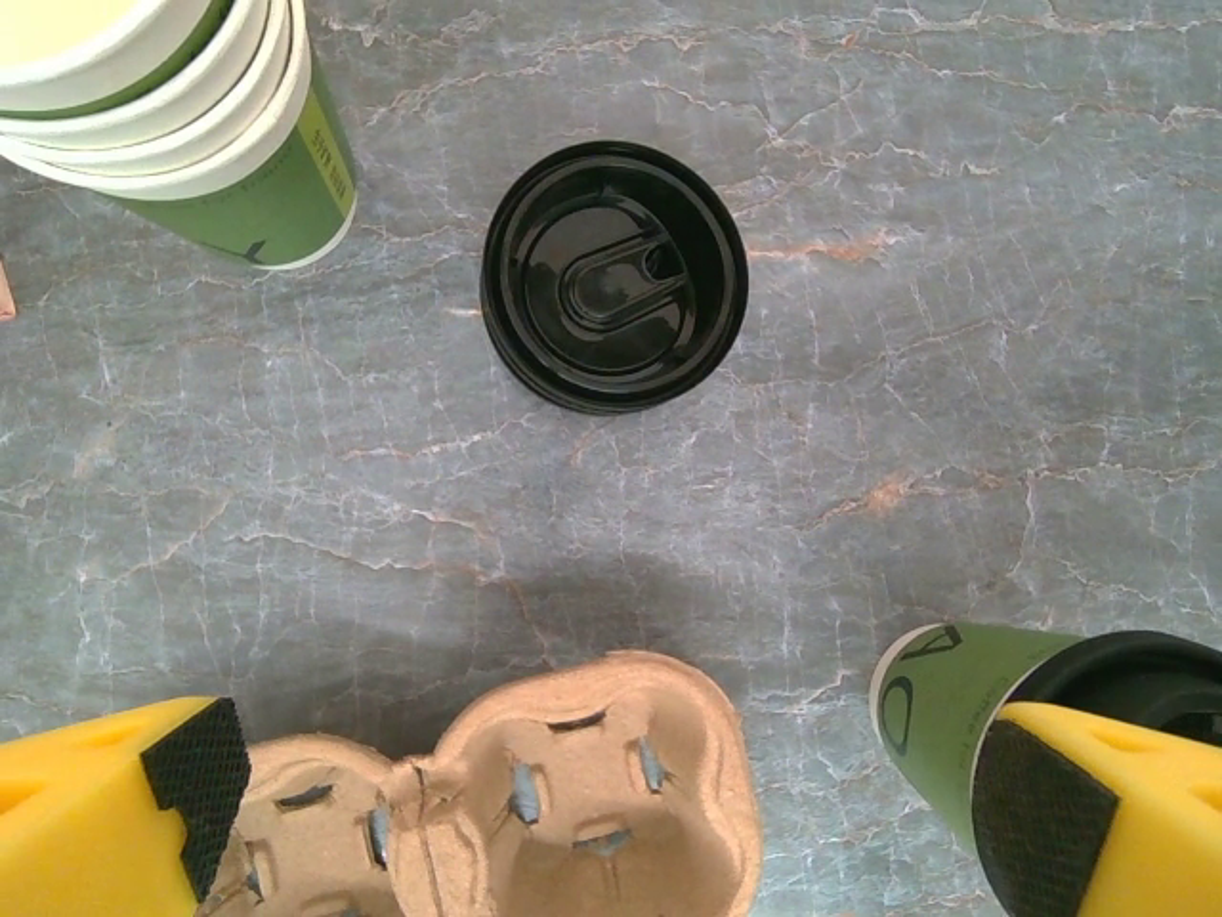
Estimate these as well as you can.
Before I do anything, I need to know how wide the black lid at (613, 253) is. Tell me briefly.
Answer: To grasp the black lid at (613, 253), the gripper must open about 8.9 cm.
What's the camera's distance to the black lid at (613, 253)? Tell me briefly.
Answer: The black lid at (613, 253) appears at a camera distance of 26.6 cm.
